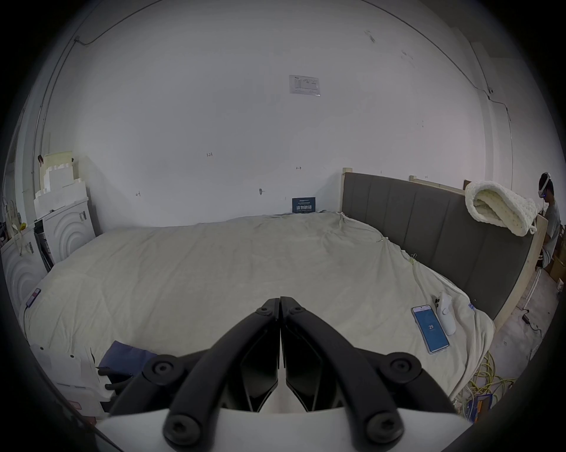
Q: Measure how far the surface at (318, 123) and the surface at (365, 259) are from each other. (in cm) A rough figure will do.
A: 98 centimeters
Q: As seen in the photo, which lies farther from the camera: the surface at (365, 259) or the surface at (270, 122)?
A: the surface at (270, 122)
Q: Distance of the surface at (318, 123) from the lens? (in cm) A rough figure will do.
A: 104 centimeters
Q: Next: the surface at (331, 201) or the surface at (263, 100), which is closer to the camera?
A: the surface at (263, 100)
